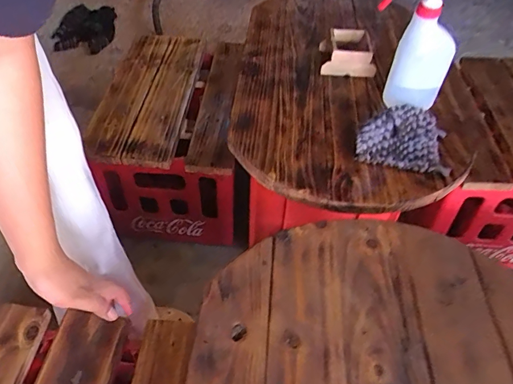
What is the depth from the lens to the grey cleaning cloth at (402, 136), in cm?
61.6
